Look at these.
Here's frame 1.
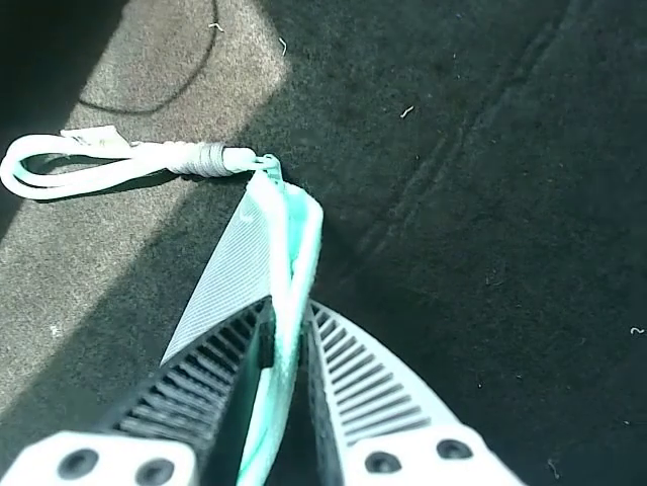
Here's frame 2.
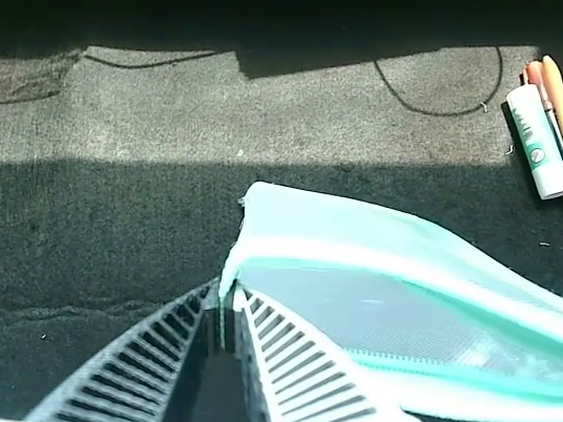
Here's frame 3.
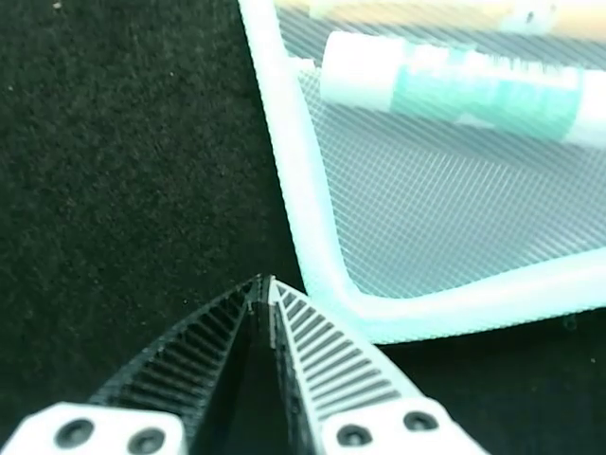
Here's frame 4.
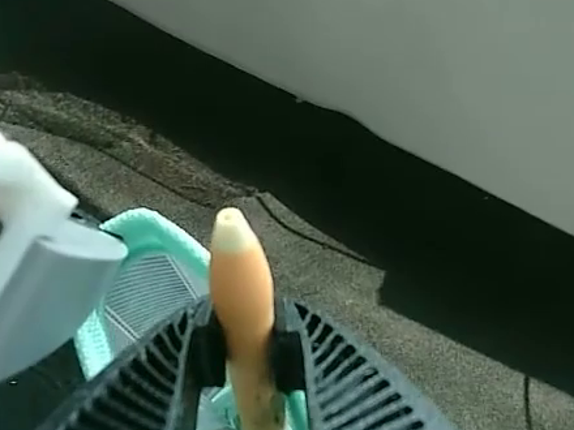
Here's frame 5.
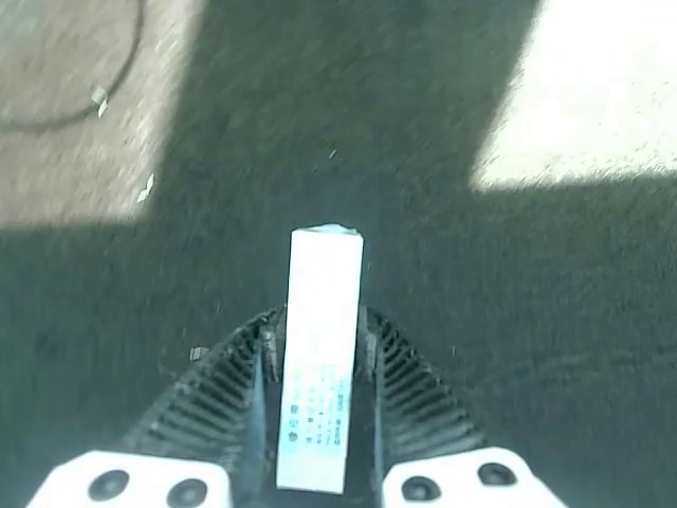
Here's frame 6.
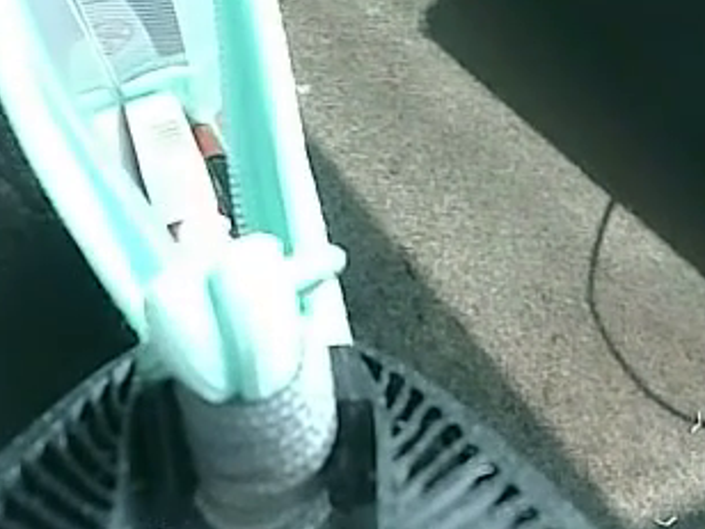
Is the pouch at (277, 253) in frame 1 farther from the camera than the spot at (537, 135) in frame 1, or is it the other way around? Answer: The spot at (537, 135) in frame 1.
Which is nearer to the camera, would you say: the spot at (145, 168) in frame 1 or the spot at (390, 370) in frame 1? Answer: The spot at (390, 370) in frame 1.
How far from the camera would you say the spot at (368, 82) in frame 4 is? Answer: 0.469 m.
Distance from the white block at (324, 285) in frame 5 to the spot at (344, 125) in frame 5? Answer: 0.104 m.
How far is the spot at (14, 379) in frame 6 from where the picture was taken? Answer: 0.322 m.
